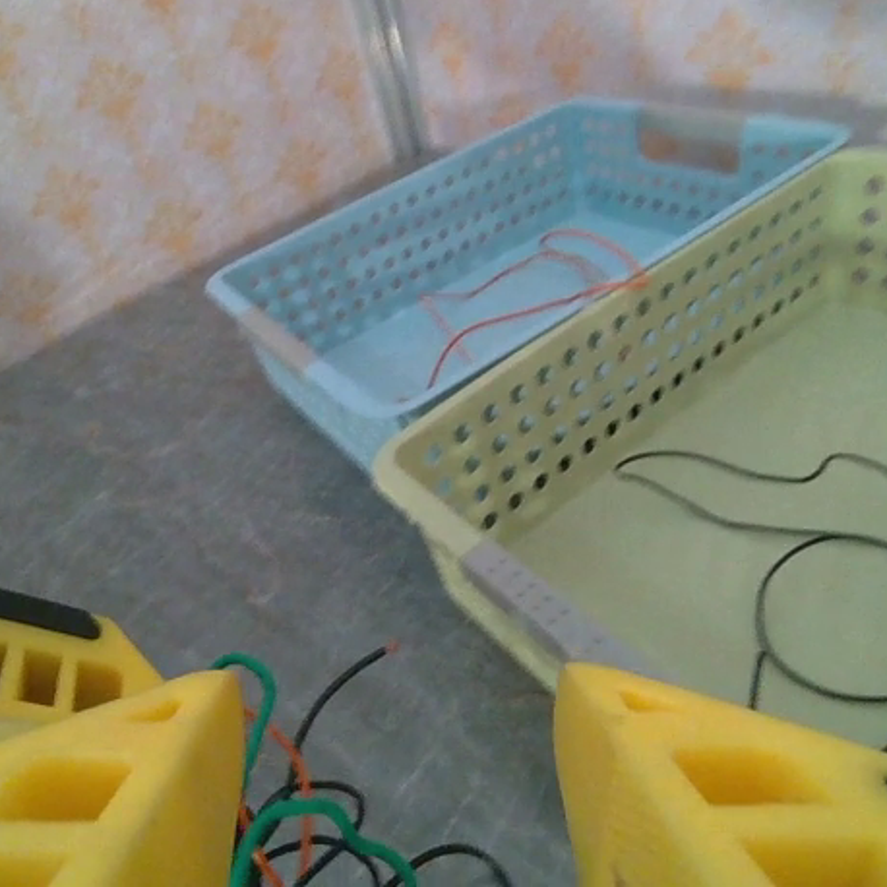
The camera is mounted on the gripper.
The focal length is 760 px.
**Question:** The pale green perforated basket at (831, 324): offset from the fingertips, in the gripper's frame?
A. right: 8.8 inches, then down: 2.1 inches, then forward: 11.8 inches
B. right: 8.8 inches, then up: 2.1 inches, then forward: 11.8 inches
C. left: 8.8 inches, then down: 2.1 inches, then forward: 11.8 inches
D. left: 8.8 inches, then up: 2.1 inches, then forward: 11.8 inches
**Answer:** A

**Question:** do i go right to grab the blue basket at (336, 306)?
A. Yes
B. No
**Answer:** B

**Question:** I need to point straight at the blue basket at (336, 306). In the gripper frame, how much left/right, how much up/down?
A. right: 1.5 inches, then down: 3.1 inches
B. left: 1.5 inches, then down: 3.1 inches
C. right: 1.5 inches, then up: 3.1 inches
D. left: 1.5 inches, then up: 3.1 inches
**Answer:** B

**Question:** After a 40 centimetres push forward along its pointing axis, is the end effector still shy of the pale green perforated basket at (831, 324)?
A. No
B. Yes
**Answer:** A

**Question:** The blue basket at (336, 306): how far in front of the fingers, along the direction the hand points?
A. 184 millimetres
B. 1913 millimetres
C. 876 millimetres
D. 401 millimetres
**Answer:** D

